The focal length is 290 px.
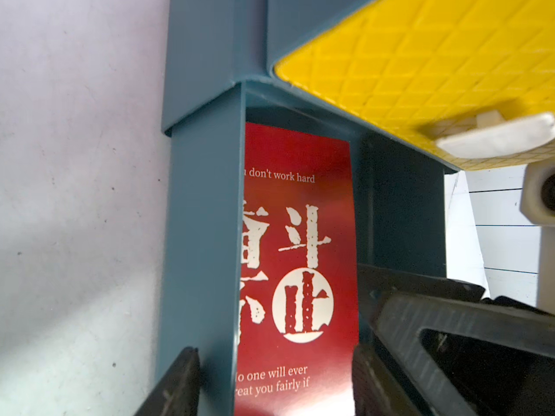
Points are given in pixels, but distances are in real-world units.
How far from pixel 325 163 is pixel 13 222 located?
13.8 centimetres

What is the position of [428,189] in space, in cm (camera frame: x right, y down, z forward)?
(11.2, -1.4, 22.1)

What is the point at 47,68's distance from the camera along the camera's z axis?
0.106 meters

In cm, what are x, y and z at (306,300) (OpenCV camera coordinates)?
(1.5, 4.3, 15.1)

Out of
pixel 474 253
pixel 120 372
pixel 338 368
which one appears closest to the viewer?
pixel 120 372

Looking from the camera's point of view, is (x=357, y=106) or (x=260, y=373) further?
(x=260, y=373)

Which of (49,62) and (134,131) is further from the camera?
(134,131)

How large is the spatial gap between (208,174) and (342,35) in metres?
0.060

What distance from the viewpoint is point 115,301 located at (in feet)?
0.400

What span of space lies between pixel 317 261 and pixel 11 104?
0.141 meters

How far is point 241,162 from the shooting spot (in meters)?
0.088

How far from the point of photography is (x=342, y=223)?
0.540ft

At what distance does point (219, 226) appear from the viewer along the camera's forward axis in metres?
0.096

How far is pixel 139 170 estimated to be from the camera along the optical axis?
0.129m

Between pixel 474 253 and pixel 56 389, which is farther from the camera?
pixel 474 253

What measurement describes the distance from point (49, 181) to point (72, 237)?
2.1 cm

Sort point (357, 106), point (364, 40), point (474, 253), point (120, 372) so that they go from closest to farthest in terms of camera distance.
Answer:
1. point (364, 40)
2. point (357, 106)
3. point (120, 372)
4. point (474, 253)

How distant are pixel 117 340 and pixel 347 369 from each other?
0.363 feet

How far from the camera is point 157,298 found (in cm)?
13.4

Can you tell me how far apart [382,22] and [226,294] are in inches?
3.08

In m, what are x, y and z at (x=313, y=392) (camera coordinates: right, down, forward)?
(0.017, 0.084, 0.149)

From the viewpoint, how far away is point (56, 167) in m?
0.108

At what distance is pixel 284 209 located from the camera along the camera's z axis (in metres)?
0.149
